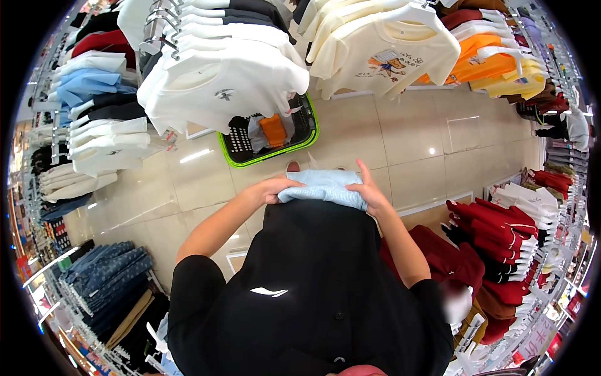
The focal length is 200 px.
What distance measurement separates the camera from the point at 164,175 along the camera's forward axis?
4.974 feet

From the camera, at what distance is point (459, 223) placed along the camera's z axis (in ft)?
2.778

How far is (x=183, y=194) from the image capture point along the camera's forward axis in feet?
5.067

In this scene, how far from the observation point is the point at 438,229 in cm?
117.6

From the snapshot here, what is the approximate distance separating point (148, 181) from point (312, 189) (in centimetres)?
190.4

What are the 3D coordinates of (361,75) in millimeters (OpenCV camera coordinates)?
(233, -438, 634)

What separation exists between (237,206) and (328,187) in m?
0.222

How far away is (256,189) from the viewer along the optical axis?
45.3 centimetres

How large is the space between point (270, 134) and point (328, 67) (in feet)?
2.953

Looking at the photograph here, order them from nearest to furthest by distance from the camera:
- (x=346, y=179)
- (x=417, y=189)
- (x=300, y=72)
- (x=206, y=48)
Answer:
(x=206, y=48) < (x=300, y=72) < (x=346, y=179) < (x=417, y=189)

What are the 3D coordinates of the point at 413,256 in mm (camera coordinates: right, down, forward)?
(271, 163, 390)

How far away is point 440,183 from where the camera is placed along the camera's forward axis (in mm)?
1429

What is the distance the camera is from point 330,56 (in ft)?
1.355

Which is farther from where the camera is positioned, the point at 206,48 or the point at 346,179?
the point at 346,179

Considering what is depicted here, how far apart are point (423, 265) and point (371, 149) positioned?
46.68 inches

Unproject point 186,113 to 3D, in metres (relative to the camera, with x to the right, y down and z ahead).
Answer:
(-0.345, -0.224, 0.481)

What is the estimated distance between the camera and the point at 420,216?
1.368 meters

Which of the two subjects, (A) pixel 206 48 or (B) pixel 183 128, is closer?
(A) pixel 206 48

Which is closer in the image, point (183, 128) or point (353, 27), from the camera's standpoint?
point (353, 27)

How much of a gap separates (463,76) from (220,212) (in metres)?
1.302

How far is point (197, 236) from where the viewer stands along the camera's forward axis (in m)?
0.358

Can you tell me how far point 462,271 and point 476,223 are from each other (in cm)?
26.3

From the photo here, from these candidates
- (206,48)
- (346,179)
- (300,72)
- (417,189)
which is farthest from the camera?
(417,189)
